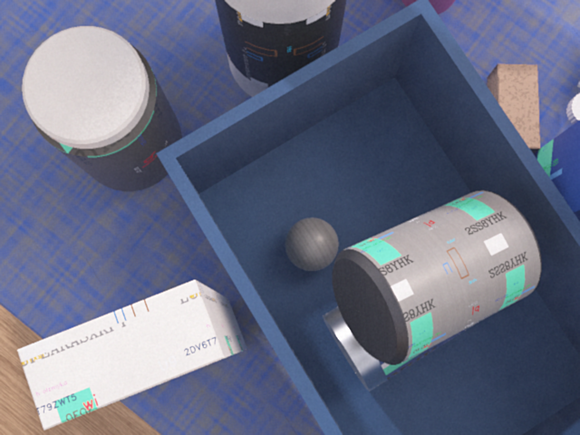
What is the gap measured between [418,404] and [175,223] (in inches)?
9.08

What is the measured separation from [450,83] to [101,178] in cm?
25.4

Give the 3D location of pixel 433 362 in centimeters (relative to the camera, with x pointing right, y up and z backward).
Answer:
(10.8, -10.9, -54.2)

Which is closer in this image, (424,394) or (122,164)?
(122,164)

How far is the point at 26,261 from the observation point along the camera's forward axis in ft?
1.827

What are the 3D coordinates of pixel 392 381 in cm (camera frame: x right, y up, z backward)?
(7.7, -12.3, -54.0)

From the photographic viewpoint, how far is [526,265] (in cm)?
42.8

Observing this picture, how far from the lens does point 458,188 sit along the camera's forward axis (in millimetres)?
564

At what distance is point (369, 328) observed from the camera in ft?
1.397

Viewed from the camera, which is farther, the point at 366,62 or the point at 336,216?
the point at 336,216

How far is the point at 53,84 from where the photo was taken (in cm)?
43.6

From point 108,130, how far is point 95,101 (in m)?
0.020

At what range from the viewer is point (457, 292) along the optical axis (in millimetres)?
407

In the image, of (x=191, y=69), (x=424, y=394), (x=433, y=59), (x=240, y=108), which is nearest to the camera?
(x=240, y=108)

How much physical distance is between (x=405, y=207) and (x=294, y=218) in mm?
87

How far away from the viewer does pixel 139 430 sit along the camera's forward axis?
3.903ft

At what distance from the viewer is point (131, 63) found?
438 mm
